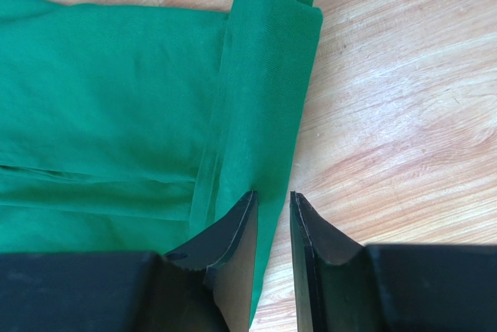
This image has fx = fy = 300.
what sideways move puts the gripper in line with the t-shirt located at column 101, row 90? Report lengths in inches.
left 4.3 inches
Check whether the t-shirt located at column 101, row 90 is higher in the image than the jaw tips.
yes
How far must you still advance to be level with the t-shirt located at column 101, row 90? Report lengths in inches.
~2.9 inches
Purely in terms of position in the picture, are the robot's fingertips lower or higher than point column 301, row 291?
higher
